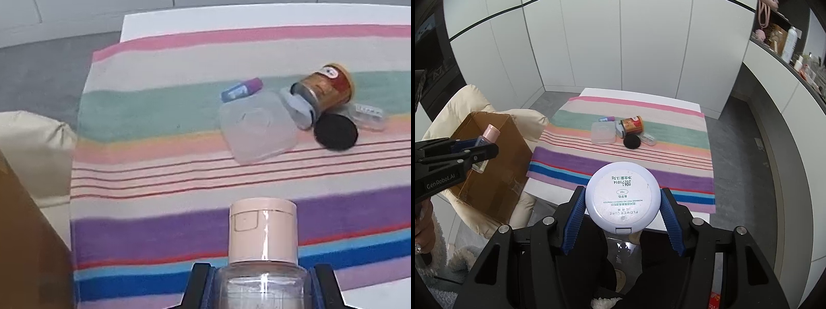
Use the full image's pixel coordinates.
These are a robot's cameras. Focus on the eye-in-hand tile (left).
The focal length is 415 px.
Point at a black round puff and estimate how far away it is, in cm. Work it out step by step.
Pixel: (336, 129)
Opposite edges: (313, 132), (358, 132)
Span in the image = 358 - 313 = 45 px
Actual span ~ 5.7 cm
Distance = focal length * actual span / span in the image = 415 * 5.7 / 45 = 52.6 cm
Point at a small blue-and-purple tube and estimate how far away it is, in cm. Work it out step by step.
Pixel: (243, 89)
Opposite edges: (220, 99), (262, 82)
Span in the image = sqrt((262 - 220)**2 + (99 - 82)**2) = 45 px
Actual span ~ 6.1 cm
Distance = focal length * actual span / span in the image = 415 * 6.1 / 45 = 56.3 cm
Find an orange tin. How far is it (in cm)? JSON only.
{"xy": [326, 87], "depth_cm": 48.7}
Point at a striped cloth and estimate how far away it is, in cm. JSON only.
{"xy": [396, 203], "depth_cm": 46.4}
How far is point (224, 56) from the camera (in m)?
0.583
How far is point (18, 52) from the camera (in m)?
1.240
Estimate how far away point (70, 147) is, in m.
0.454
